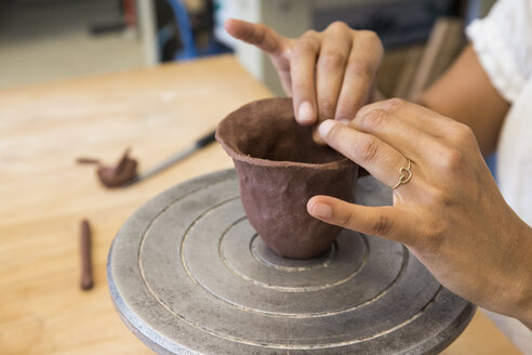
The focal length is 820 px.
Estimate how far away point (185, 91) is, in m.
0.90
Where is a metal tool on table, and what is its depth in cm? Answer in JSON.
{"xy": [173, 159], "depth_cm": 74.1}
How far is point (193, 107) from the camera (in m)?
0.85
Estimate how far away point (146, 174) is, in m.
0.72
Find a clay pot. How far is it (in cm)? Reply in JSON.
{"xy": [284, 175], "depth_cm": 48.3}
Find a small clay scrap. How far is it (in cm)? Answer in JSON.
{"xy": [85, 257], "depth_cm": 61.2}
